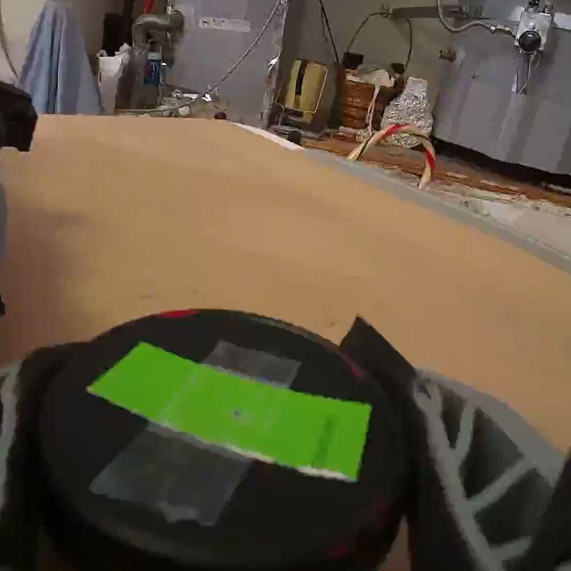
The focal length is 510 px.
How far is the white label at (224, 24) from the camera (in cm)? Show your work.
Real span ~ 16.4 cm
Edge pixels: (198, 22), (252, 27)
Apparent span = sqrt((252 - 198)**2 + (27 - 22)**2) = 54 px
Distance from the camera = focal length * real span / apparent span = 510 * 16.4 / 54 = 154.9 cm
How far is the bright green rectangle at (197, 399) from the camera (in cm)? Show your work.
Real span ~ 5.0 cm
Edge pixels: (103, 373), (364, 445)
Apparent span = sqrt((364 - 103)**2 + (445 - 373)**2) = 271 px
Distance from the camera = focal length * real span / apparent span = 510 * 5.0 / 271 = 9.4 cm
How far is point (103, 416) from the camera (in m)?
0.088
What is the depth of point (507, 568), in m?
0.057
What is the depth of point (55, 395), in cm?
9.2
